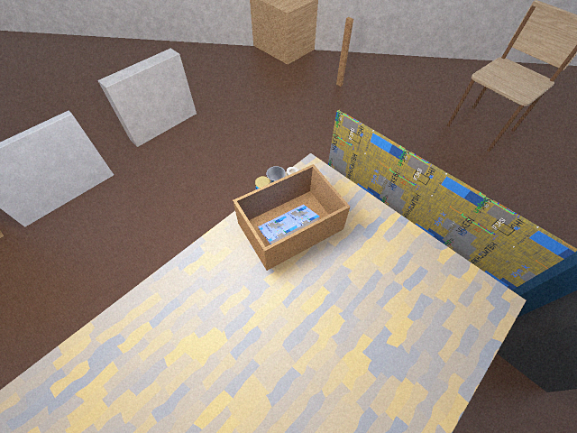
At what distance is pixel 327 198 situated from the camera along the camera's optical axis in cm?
133.0

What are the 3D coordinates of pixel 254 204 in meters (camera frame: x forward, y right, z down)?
(1.305, -0.141, -0.051)

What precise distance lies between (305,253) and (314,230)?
13.7 centimetres

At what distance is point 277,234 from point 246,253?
0.524 feet

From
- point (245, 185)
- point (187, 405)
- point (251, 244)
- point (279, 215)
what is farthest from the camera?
point (245, 185)

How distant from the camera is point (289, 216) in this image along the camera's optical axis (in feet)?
4.369

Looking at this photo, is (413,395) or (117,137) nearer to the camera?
(413,395)

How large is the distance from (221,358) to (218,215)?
47.58 inches

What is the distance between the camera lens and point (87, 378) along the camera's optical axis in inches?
40.48

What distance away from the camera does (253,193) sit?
1.246 m

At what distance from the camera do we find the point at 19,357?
5.357ft

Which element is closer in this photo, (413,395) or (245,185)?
(413,395)

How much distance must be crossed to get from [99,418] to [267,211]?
920 millimetres

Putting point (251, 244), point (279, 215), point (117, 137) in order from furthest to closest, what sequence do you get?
point (117, 137) > point (279, 215) > point (251, 244)

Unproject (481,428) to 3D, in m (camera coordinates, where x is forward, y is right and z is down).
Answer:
(1.477, 0.916, 1.006)

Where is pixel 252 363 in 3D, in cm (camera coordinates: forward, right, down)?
(105.6, -12.1, 49.9)

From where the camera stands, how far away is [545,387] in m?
1.543

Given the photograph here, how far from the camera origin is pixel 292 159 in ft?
7.989

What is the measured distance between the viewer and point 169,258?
1.956m

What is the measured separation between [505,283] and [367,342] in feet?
2.738

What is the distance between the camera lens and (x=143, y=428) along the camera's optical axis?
3.128 ft

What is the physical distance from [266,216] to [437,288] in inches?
29.58

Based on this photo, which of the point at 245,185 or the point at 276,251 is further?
the point at 245,185
